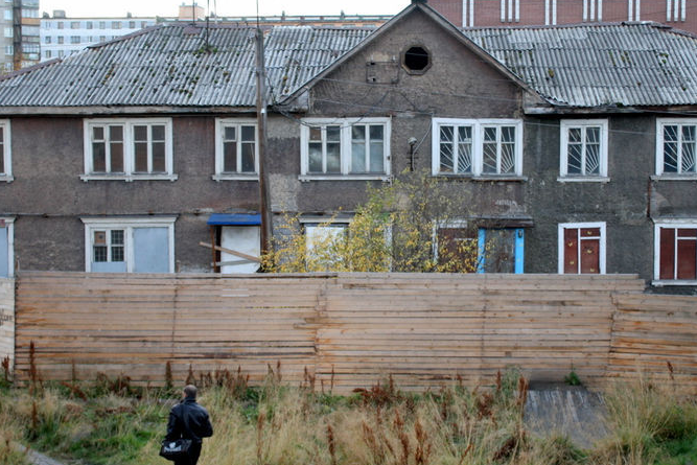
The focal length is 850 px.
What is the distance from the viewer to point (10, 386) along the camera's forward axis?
13204mm

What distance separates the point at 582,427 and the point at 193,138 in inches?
530

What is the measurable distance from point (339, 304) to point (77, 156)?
11606 millimetres

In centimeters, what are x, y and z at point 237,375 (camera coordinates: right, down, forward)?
(-166, 215, 1286)

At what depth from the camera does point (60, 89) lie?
22.0 meters

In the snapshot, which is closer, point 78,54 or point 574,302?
point 574,302

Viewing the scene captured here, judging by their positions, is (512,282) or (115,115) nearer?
(512,282)

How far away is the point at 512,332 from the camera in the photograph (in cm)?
1278

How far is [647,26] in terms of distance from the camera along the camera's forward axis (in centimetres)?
2402

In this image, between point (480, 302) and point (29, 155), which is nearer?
point (480, 302)

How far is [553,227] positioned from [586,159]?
190 cm

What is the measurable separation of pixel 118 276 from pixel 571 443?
7113 mm

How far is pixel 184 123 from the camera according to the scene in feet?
70.5

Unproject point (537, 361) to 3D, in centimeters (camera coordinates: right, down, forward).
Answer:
(287, 195, 1279)

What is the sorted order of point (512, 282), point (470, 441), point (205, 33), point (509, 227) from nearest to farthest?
point (470, 441)
point (512, 282)
point (509, 227)
point (205, 33)

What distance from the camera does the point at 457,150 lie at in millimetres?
20833

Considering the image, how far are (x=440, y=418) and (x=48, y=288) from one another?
654 centimetres

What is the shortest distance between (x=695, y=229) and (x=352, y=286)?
37.9 feet

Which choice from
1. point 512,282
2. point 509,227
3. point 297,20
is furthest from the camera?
point 297,20

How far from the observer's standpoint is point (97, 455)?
10.5 metres

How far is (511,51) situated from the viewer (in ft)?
74.9

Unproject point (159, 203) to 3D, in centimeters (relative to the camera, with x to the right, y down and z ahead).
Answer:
(-475, -74, 2159)

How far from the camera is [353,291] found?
504 inches
